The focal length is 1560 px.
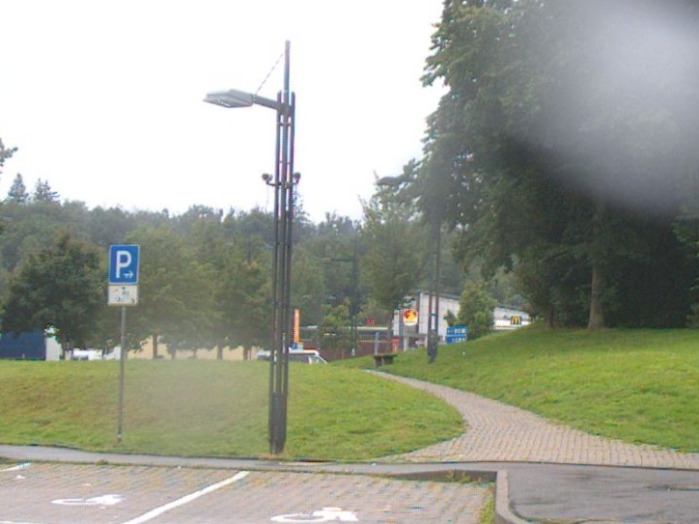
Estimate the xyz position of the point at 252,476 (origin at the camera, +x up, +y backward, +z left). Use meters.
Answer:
(-2.64, -20.07, 1.25)

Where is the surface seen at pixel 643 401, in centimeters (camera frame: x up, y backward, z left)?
(-240, -2782, -529)

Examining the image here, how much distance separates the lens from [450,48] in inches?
1819

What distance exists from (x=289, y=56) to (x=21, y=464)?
22.9 feet

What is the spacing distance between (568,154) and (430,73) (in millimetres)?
4747

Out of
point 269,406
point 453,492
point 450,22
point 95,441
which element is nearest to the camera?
point 453,492

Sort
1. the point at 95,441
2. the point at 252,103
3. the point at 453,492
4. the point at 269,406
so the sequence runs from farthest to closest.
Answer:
the point at 269,406 > the point at 95,441 > the point at 252,103 > the point at 453,492

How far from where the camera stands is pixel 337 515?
51.3 ft

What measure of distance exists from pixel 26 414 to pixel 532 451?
1188 cm

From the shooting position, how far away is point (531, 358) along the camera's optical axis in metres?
39.9

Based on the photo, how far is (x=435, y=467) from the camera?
1979cm

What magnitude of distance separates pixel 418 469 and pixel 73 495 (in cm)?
431

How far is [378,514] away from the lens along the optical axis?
1563 cm

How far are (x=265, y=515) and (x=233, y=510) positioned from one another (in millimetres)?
532

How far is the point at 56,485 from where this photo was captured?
19.4 m

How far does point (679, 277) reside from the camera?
4744cm

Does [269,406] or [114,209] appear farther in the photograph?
[269,406]

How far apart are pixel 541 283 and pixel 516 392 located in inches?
818

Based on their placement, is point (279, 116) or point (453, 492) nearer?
point (453, 492)

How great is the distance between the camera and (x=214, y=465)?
21027 millimetres

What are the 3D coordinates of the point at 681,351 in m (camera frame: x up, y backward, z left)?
(-1.92, -34.84, -7.47)

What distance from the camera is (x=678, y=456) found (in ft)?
67.3

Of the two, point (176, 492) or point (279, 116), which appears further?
point (279, 116)
